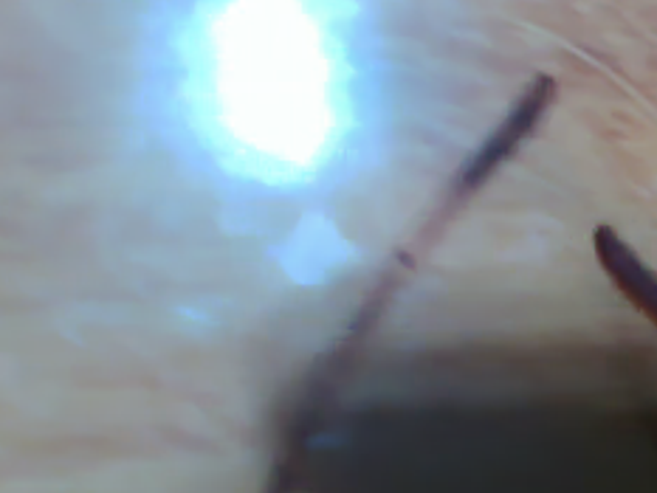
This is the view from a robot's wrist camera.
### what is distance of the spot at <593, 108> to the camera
8.2 inches

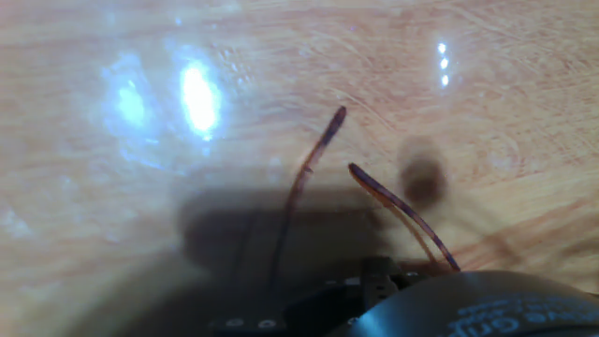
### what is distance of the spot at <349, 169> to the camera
8.4 inches

